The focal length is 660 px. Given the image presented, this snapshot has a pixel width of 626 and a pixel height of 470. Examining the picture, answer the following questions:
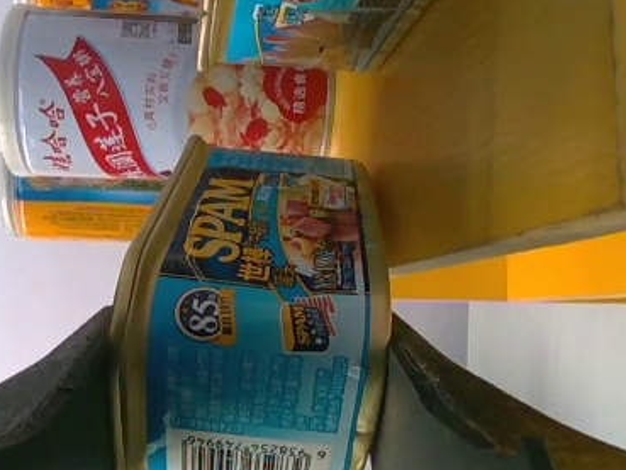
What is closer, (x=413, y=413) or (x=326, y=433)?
(x=413, y=413)

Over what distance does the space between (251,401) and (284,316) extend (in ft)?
0.057

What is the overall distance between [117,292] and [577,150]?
84mm

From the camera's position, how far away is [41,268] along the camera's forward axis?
0.888m

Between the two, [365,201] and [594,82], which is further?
[365,201]

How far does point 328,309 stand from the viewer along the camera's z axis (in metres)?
0.126

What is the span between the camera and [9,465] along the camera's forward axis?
6.7cm

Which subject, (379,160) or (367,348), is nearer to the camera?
(367,348)

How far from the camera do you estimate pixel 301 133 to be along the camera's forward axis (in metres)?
0.245

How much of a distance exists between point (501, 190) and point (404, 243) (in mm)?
50

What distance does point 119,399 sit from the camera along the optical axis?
0.118 metres

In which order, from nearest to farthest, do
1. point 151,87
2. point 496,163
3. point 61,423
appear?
point 61,423, point 496,163, point 151,87

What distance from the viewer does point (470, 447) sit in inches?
3.10

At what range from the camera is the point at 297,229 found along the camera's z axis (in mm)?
145

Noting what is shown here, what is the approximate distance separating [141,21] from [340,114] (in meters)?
0.081

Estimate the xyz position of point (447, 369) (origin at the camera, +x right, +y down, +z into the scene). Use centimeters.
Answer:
(2.1, 2.1, 10.7)

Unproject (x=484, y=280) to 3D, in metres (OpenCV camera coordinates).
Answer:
(0.109, 0.030, 0.437)

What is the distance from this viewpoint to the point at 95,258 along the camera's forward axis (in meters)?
0.901

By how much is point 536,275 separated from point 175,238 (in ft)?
1.036

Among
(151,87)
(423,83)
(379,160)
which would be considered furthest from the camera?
(151,87)

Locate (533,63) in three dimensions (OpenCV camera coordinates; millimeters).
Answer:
(34, -27, 107)

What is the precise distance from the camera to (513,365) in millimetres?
815
